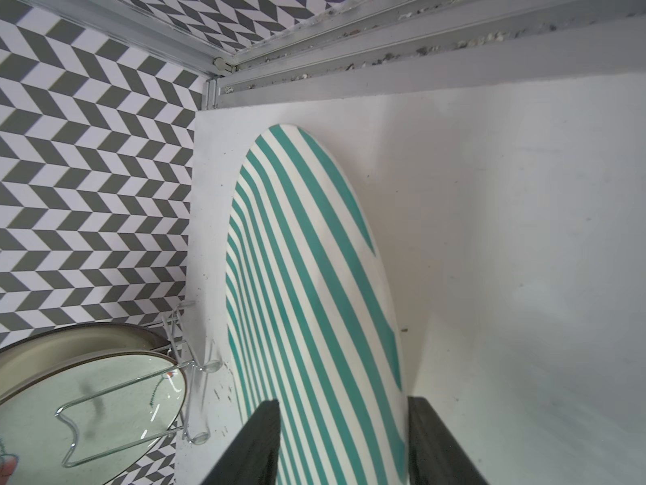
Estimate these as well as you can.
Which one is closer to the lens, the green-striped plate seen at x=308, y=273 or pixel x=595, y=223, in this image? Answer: pixel x=595, y=223
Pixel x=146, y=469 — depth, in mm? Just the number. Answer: 494
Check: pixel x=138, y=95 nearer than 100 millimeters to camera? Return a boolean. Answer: False
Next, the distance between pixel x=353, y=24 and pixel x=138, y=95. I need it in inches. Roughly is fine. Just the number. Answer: 11
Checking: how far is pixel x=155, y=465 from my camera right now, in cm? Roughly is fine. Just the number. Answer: 47
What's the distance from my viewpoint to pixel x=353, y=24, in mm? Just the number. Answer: 186
